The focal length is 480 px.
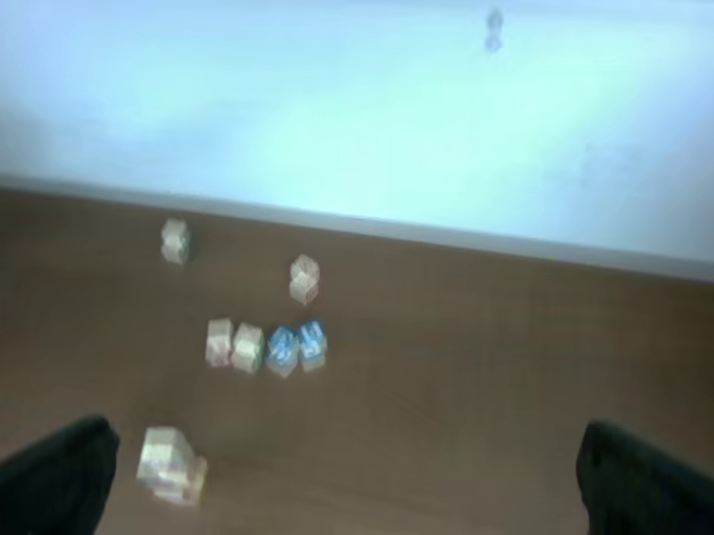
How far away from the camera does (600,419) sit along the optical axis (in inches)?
23.41

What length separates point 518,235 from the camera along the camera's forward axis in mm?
739

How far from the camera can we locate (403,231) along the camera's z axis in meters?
0.766

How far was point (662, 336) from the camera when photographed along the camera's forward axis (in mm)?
661

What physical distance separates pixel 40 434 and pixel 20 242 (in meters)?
0.342

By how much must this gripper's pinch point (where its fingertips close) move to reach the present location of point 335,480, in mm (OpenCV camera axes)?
(-22, 210, 458)

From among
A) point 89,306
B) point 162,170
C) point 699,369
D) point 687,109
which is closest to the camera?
point 687,109

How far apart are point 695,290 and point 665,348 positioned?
0.120m

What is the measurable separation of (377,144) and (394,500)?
1.432 ft

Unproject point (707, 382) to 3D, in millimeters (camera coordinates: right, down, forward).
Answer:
(446, 147, 623)

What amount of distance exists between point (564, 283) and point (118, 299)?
0.654m

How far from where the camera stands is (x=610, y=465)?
0.085 meters

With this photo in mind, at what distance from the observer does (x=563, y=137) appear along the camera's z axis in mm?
585

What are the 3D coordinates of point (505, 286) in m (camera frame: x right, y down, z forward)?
(0.215, 0.027, 0.710)

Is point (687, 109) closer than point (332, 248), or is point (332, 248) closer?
point (687, 109)

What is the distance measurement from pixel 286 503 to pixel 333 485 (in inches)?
2.22

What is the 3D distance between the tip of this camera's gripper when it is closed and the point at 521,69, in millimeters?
527

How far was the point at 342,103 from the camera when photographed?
23.49 inches

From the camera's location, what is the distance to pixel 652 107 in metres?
0.534

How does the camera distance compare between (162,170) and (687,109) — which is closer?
(687,109)

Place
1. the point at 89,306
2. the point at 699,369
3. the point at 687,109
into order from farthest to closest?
the point at 89,306 > the point at 699,369 > the point at 687,109

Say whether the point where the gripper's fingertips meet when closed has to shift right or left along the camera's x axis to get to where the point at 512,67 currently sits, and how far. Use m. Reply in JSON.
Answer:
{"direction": "right", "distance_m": 0.171}

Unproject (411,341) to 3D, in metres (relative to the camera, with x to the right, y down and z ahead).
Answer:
(0.073, 0.100, 0.658)

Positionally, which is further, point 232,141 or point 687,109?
point 232,141

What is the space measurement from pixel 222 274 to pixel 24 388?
297mm

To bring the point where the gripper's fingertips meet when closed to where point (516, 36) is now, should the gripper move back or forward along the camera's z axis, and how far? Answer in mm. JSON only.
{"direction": "forward", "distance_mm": 401}

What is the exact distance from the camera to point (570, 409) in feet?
1.977
